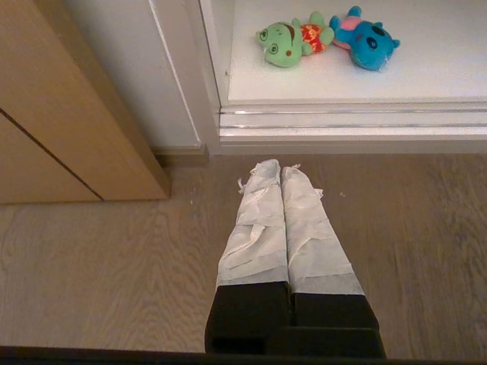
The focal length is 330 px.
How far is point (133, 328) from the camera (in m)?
0.684
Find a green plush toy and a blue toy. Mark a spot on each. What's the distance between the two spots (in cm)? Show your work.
Green plush toy: at (291, 41), depth ≈ 79.0 cm
Blue toy: at (363, 37), depth ≈ 77.0 cm
Gap in the image plane ≈ 16.7 cm
Depth gap = 79.0 − 77.0 = 2.0 cm
Total distance = √(gap in the image plane² + depth gap²) = √(16.7² + 2.0²) = 16.8 cm
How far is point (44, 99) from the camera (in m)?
0.456
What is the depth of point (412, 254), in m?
0.710
